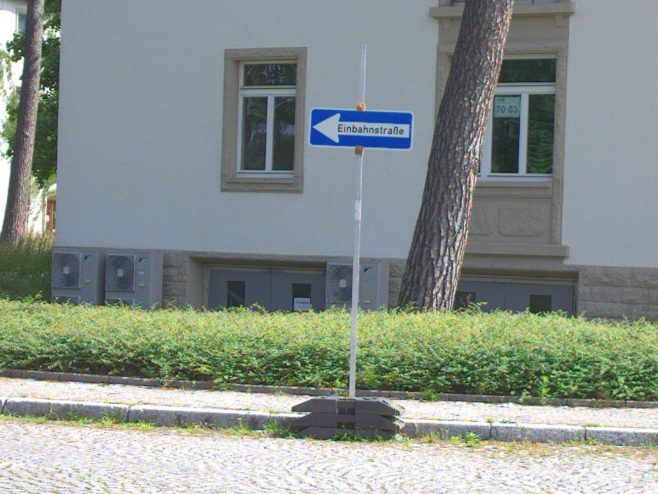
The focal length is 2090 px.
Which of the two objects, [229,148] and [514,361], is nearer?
[514,361]

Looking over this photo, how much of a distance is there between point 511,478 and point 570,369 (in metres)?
4.82

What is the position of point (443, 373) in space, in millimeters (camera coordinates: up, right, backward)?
(-1079, 984, -17951)

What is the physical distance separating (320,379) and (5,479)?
21.0 ft

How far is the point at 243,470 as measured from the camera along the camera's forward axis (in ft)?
42.5

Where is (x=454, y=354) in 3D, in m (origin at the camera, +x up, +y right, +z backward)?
(-0.92, 1.09, -18.12)

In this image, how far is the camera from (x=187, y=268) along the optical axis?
3409 cm

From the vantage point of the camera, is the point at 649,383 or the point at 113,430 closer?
the point at 113,430

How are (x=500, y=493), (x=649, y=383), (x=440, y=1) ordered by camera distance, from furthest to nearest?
(x=440, y=1)
(x=649, y=383)
(x=500, y=493)

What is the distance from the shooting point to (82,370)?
18.6 m

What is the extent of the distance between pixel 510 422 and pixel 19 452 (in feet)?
14.2

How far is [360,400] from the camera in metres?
17.9

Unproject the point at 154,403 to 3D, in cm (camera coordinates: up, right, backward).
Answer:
(-125, -140, -1681)

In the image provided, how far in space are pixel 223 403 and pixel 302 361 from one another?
135 centimetres

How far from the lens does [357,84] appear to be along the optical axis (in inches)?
1277

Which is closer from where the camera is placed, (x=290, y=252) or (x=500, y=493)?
(x=500, y=493)

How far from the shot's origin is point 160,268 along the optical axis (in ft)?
111

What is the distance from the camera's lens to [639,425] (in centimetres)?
1658

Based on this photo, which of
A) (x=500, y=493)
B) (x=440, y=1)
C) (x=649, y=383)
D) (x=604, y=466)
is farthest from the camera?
(x=440, y=1)

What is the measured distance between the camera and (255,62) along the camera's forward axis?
1322 inches

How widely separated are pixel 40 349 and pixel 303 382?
254cm

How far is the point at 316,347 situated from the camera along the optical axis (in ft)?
59.7

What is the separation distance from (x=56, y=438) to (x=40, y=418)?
2.08 meters
